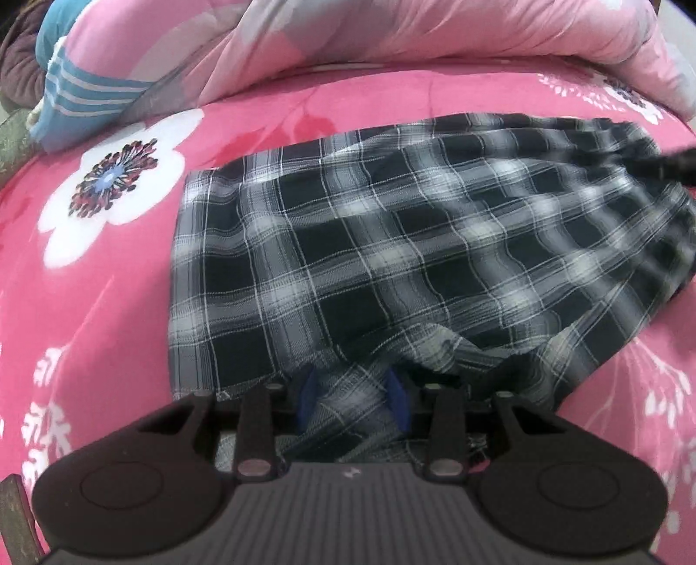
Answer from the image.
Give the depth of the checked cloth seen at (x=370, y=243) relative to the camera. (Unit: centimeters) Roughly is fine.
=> ~20 cm
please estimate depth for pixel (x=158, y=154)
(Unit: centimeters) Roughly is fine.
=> ~29 cm
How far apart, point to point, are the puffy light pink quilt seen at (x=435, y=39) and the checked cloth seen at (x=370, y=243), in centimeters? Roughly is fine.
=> ~31 cm
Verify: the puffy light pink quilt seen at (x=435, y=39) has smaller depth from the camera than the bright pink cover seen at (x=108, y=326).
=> No
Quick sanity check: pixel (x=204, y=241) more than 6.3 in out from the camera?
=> Yes
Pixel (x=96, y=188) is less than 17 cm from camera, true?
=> No
